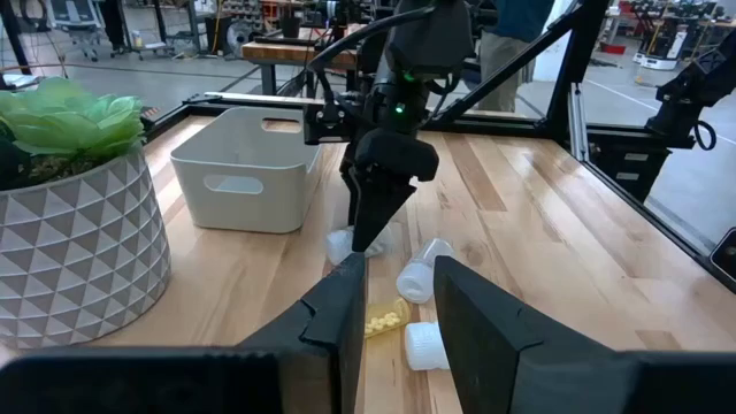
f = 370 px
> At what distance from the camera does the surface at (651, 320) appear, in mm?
331 mm
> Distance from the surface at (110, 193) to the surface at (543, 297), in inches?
14.5 in
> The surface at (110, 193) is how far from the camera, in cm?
25.1 cm
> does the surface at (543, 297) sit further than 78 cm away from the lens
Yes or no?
no
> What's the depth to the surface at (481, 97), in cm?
71.8 cm
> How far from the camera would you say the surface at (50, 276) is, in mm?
241 mm
